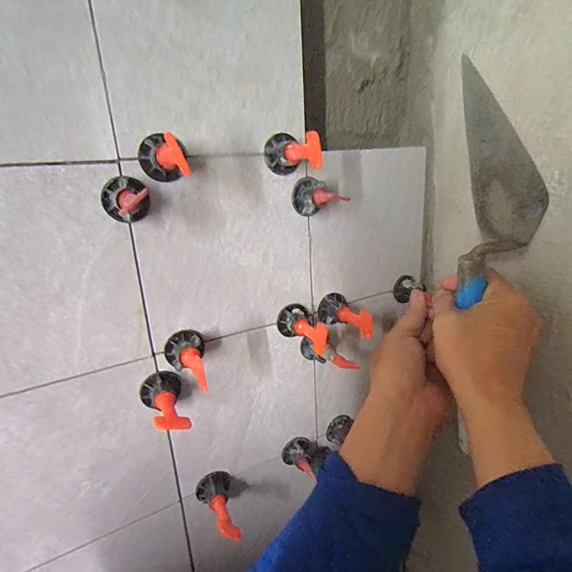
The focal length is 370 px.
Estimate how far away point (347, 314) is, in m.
0.336
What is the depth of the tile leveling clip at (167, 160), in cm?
24.9
